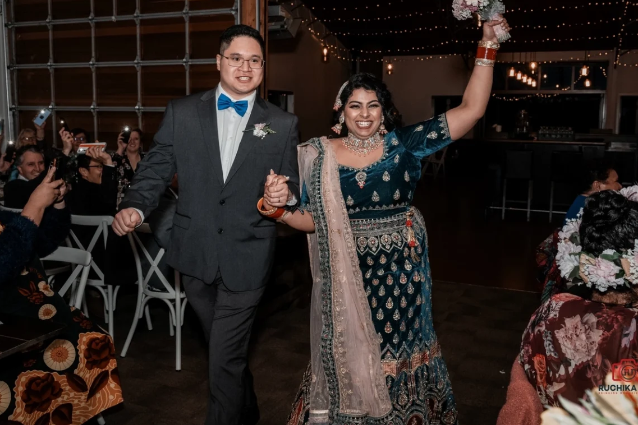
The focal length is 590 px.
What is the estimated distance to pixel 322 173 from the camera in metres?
2.36

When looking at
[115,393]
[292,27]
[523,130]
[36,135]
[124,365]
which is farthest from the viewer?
[523,130]

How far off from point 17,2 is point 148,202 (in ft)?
21.9

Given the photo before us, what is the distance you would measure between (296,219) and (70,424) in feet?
4.15

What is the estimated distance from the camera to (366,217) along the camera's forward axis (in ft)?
7.76

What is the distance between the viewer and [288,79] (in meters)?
10.8

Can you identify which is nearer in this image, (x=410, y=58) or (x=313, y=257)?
(x=313, y=257)

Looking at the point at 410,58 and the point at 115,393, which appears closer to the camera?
the point at 115,393

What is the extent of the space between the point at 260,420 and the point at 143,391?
707mm

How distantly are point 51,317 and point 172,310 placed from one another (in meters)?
1.30

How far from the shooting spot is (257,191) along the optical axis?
2.26m

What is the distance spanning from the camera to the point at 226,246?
220 cm

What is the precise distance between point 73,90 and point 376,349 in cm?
641

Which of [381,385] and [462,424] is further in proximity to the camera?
[462,424]

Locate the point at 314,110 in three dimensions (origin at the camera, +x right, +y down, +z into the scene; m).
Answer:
(-0.10, -2.19, 12.59)

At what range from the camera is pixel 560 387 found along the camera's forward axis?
1.38 metres

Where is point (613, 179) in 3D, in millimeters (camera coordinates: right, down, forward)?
(1880, -212, 3815)

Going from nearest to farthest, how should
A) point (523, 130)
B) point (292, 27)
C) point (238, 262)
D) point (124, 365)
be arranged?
point (238, 262), point (124, 365), point (292, 27), point (523, 130)

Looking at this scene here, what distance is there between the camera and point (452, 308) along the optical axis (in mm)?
4653

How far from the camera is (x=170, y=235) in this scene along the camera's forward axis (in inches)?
93.8

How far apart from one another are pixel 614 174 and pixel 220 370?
287 centimetres

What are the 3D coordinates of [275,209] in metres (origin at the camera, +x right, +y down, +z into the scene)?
(-0.16, -0.01, 2.11)

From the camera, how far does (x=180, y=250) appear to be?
2246mm
